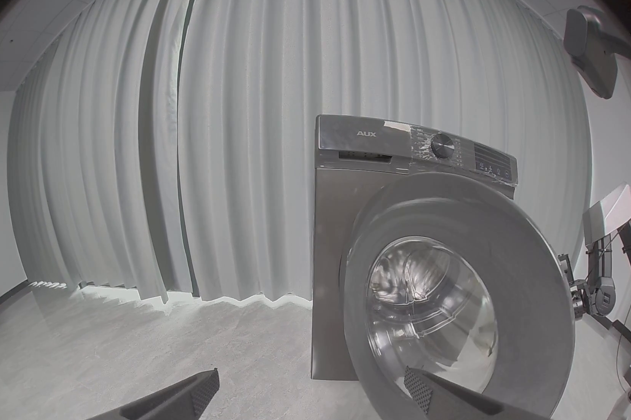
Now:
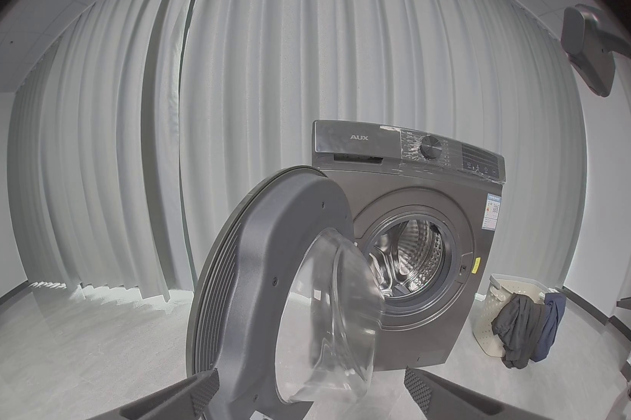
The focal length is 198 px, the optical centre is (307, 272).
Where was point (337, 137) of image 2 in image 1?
[343, 134]
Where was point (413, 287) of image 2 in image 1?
[419, 293]
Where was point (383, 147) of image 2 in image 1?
[392, 144]
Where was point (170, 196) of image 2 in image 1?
[168, 196]
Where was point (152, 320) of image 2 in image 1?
[150, 322]
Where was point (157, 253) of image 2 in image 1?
[156, 254]
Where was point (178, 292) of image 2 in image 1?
[176, 293]
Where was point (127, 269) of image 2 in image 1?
[126, 269]
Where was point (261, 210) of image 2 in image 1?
moved
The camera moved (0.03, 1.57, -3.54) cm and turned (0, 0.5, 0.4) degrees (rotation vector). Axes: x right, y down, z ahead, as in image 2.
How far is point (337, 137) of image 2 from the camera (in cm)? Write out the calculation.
Same point in image 1: (343, 134)
Lens distortion: too large to triangulate
Estimated depth ~ 41.0 cm
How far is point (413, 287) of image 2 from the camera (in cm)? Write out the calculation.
Same point in image 1: (419, 293)
Lens distortion: too large to triangulate
Estimated depth ~ 67.1 cm
